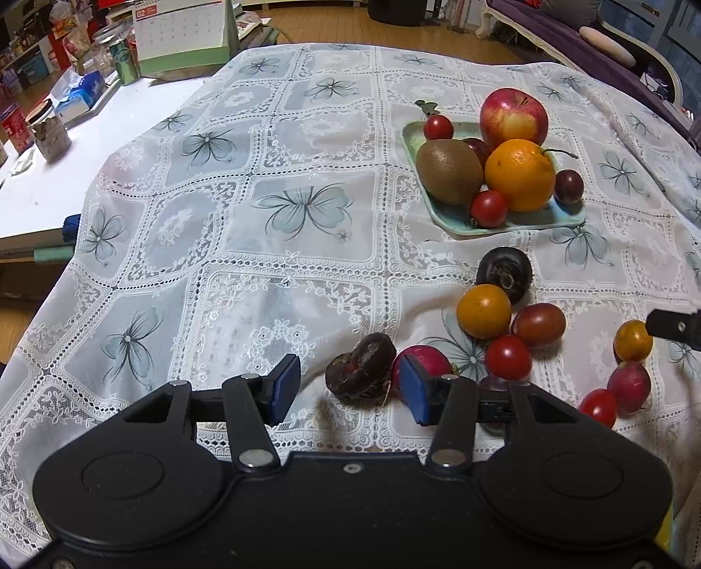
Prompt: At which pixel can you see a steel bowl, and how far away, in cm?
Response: I can't find the steel bowl in this picture.

Prompt: In three-dimensional space, how far apart are the kiwi near <449, 172> and pixel <370, 208>?
Response: ~7.3 cm

Prompt: Am I right that pixel <552, 368> is closer to the camera than the apple, or not? Write 1 for yes and 0 for no.
Response: 1

Prompt: What distance is the pale green tray from the camera at?
Response: It's roughly 27.2 cm from the lens.

Prompt: At which pixel can you see a red tomato, and how far away, in cm?
Response: <508, 357>, 19.4 cm

